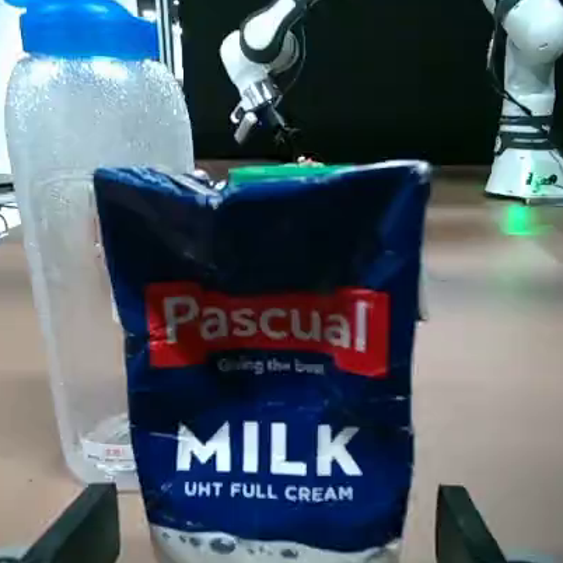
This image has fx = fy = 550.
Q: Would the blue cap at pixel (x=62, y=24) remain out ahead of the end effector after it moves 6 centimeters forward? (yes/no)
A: Yes.
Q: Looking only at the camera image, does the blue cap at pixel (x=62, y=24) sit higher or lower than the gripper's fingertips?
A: The blue cap at pixel (x=62, y=24) is higher in the camera image.
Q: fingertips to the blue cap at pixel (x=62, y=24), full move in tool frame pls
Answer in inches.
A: Using the gripper's own axes, the move from the fingertips to the blue cap at pixel (x=62, y=24) is 3.9 inches left, 6.5 inches up and 3.8 inches forward.
